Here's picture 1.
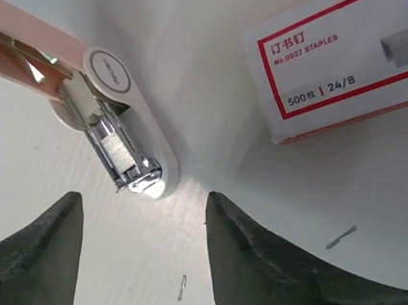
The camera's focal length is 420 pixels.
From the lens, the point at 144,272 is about 18.5 centimetres away.
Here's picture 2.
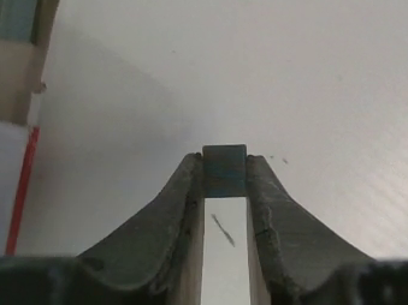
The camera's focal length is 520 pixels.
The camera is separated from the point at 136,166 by 17.5 centimetres.
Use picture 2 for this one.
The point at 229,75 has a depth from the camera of 17.6 centimetres.
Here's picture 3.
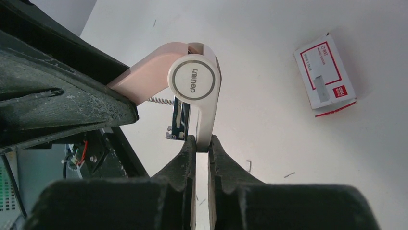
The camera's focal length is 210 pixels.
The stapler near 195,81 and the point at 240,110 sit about 17.2 centimetres from each other.
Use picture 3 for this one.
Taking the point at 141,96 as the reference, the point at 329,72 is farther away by 9.3 centimetres.
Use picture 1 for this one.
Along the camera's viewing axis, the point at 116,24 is 17.5 centimetres out.
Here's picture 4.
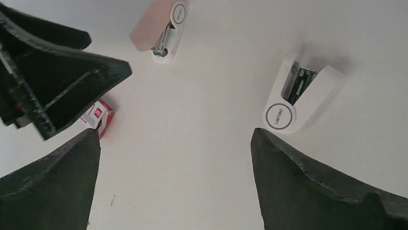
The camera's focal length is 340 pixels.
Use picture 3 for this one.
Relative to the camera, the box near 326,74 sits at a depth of 20.0 centimetres.
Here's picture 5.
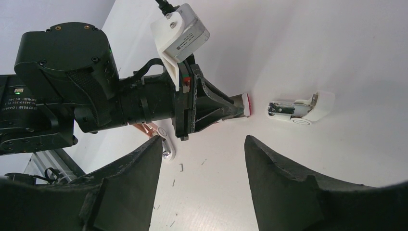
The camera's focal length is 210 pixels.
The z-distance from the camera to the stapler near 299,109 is 26.4 centimetres.
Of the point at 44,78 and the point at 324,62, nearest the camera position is the point at 44,78.
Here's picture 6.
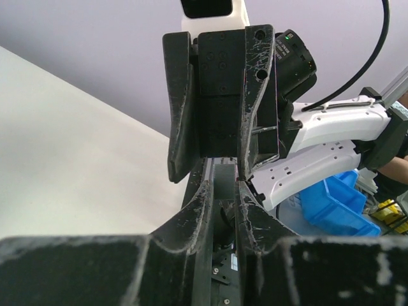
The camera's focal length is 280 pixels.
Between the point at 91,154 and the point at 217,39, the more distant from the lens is the point at 91,154.
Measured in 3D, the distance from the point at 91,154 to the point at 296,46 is 44.1 centimetres.
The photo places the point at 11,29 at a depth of 69.4 centimetres.
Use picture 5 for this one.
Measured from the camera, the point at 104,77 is 17.8 centimetres away.
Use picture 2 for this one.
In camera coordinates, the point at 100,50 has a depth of 17.2 centimetres.
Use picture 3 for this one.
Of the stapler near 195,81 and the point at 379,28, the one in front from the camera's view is the stapler near 195,81.
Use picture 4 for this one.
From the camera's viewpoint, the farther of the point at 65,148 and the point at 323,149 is the point at 323,149.
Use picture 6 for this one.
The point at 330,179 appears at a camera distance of 82.6 centimetres.
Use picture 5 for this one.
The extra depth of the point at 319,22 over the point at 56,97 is 11.8 centimetres.
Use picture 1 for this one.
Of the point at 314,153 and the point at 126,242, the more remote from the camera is the point at 126,242.
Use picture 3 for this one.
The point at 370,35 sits 19.7 centimetres from the camera.
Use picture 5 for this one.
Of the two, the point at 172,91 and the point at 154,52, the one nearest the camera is the point at 172,91.
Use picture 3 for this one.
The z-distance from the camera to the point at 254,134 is 24.9 centimetres.
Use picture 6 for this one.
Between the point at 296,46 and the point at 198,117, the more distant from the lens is the point at 296,46.
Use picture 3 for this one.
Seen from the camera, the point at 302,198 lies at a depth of 3.2 centimetres.
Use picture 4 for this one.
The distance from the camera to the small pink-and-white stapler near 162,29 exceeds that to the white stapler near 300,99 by 6.1 centimetres.
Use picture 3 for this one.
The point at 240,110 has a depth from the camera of 26.3 centimetres.
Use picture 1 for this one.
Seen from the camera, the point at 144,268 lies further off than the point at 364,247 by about 4.4 centimetres.
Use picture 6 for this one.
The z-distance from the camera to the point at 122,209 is 50.2 centimetres.
